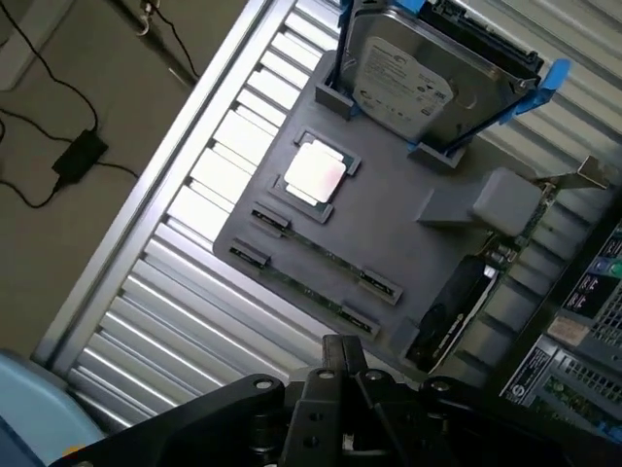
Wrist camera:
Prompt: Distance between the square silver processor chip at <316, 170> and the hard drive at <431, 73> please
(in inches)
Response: 5.1 inches

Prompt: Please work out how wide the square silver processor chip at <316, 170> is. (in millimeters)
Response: 43 millimeters

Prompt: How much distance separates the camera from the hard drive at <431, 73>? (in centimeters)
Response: 21.2 centimeters

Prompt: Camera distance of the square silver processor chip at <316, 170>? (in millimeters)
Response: 320 millimeters

